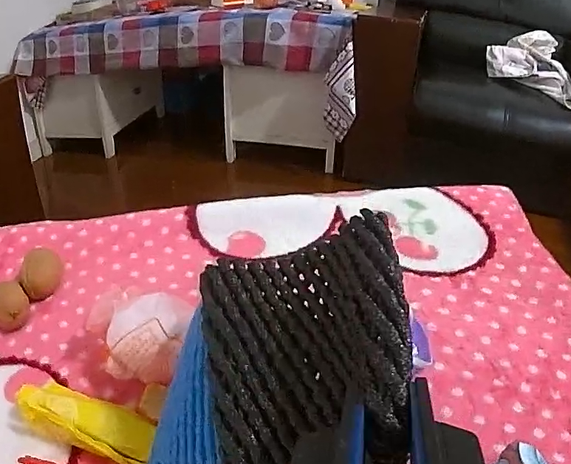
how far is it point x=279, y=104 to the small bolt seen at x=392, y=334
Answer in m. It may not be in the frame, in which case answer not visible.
not visible
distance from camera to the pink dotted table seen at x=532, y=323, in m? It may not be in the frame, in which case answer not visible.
0.274
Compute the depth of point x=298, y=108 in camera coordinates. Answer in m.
1.420
